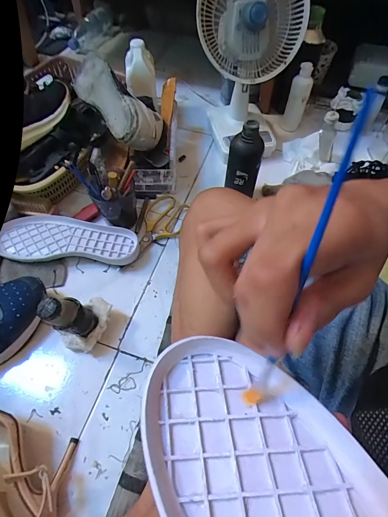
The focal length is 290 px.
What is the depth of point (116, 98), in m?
0.57
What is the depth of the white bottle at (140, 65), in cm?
68.8
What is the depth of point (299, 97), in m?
0.71
